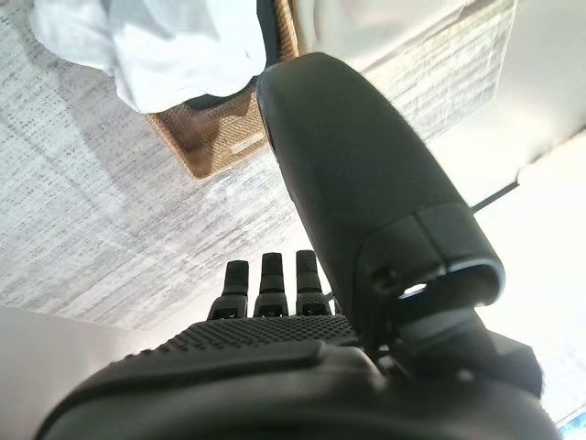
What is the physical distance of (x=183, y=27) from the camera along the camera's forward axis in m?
0.272

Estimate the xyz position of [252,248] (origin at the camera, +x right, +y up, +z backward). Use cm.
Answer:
(-15.6, -15.8, -122.0)

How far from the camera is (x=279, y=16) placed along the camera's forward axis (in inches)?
15.01

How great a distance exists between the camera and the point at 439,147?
53.53 inches

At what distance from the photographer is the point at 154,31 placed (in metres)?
0.265

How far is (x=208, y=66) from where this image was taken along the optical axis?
12.13 inches

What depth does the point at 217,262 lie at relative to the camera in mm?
1159

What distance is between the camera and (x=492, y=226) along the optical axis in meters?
1.928

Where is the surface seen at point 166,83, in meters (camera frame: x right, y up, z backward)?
(-0.134, 0.143, -0.304)

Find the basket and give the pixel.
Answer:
(205,146)

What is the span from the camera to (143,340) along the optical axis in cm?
121.3
